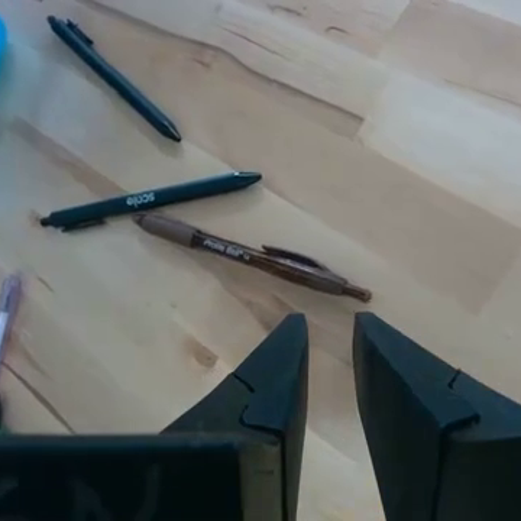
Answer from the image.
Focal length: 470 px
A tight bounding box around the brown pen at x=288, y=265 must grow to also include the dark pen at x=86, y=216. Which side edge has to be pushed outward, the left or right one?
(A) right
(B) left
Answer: (B)
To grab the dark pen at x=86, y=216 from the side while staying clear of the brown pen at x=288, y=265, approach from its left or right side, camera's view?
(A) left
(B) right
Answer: (A)
